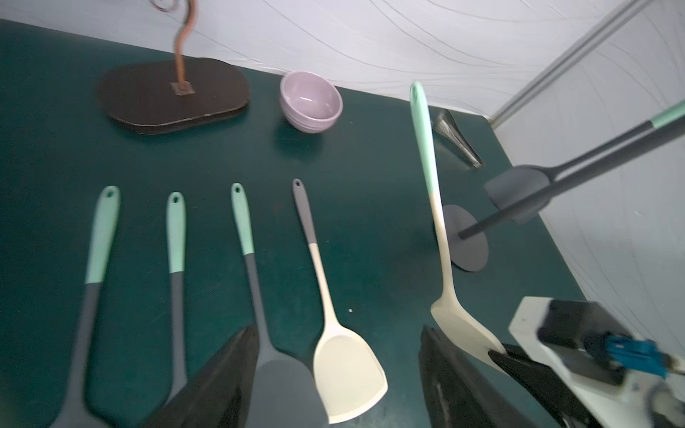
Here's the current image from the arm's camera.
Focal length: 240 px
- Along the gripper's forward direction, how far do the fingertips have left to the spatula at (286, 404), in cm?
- roughly 8.7 centimeters
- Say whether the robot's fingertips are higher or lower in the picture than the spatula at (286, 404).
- higher
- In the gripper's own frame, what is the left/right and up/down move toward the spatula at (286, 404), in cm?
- 6.0 centimeters to the left and 22.5 centimeters down
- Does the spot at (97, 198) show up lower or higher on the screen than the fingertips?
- higher
